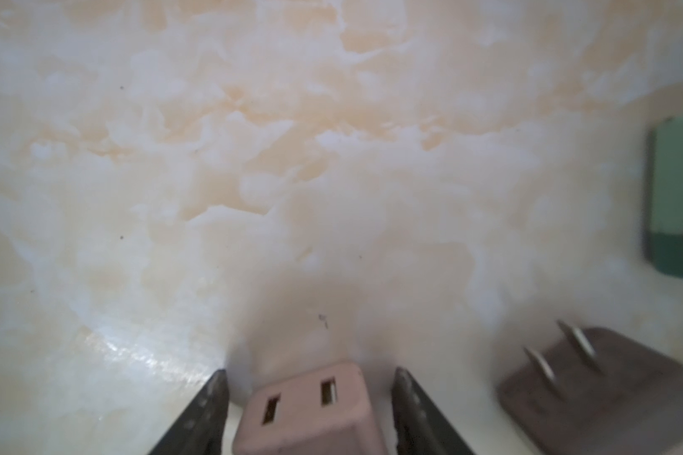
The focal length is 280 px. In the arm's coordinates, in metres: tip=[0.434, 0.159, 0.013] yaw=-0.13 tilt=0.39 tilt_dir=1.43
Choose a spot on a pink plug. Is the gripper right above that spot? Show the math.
Pink plug: pixel (308, 428)
Going straight down, the gripper lands at: (314, 395)
Gap right in the image ≈ -0.001 m
Gap up in the image ≈ 0.009 m (measured in the arm's xy plane; from this camera angle, the point appears below the landing spot)
Image right, in the arm's axes = (cos(yaw), sin(yaw)) = (cos(-0.13), sin(-0.13)) = (0.992, -0.130)
Image up, in the arm's axes = (-sin(yaw), cos(yaw)) = (0.130, 0.992)
Move = gap right * image right + gap up * image up = -0.001 * (0.992, -0.130) + 0.009 * (0.130, 0.992) = (0.000, 0.009) m
Target = tip + move = (0.434, 0.159) + (0.000, 0.009) = (0.434, 0.168) m
Length of the move = sqrt(0.000^2 + 0.009^2) = 0.009 m
Lined up (within 0.02 m)? 0.009 < 0.02, so yes
